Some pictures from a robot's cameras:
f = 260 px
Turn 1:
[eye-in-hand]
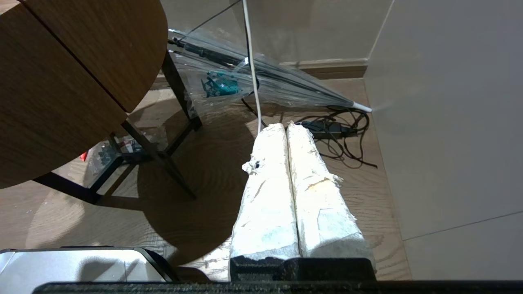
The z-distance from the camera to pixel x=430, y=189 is 50.5 cm.
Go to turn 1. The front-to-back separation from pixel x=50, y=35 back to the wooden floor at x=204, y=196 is 50.8 cm.
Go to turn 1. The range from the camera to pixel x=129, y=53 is 29.0 cm.
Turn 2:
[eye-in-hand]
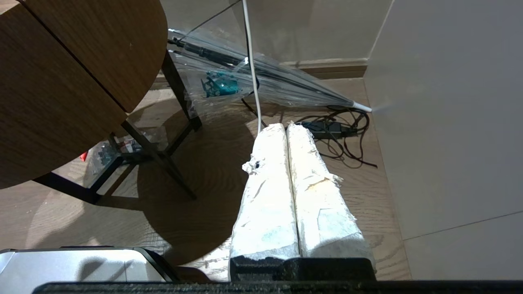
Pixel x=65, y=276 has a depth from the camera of 43.0 cm.
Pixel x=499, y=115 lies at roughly 34.2 cm from the camera.
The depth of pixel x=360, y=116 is 77.8 cm.
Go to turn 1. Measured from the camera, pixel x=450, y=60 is 42.9 cm away.
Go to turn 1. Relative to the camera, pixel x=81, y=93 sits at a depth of 25.7 cm.
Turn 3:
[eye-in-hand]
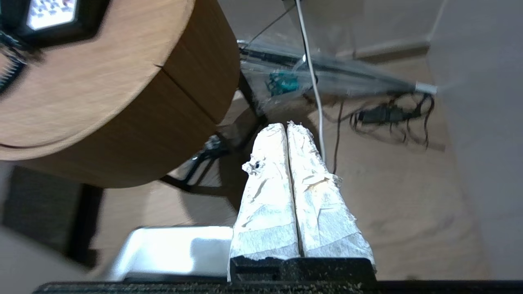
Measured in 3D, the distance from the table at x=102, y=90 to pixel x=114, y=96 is 2.4 cm.
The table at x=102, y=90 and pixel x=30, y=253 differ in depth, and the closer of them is the table at x=102, y=90.
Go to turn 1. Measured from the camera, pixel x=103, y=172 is 70.6 cm away.
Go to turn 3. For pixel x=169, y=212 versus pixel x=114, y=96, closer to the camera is pixel x=114, y=96.
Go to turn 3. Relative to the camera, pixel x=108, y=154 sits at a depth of 32.2 cm.
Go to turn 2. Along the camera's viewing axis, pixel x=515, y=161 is 32.5 cm out.
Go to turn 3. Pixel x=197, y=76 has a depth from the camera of 34.4 cm.
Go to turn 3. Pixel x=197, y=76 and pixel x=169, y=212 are 66.8 cm apart.
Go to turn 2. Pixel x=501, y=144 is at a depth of 34.2 cm.
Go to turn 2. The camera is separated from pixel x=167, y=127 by 80.7 cm.
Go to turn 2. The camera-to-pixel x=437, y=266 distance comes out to 49.8 cm.
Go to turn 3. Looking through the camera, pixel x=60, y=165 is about 31.7 cm away.
